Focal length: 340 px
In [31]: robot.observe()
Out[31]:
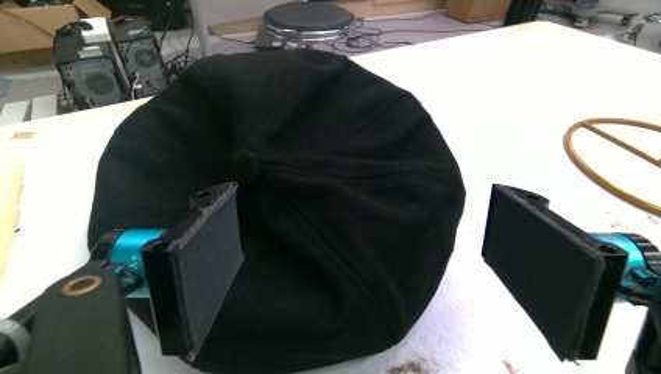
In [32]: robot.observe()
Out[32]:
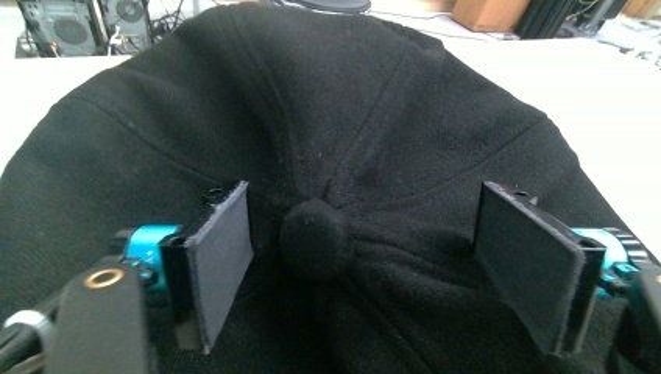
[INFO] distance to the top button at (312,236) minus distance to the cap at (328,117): -0.9 in
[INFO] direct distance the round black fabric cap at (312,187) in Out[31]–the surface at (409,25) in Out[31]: 113.4 in
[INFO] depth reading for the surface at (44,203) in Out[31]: 10.2 in
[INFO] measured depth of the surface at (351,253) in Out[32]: 3.2 in
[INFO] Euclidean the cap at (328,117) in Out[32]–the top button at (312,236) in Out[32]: 1.6 in
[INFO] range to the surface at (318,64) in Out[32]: 4.5 in
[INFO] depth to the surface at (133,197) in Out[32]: 4.3 in
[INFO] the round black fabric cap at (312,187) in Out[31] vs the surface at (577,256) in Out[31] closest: the surface at (577,256) in Out[31]
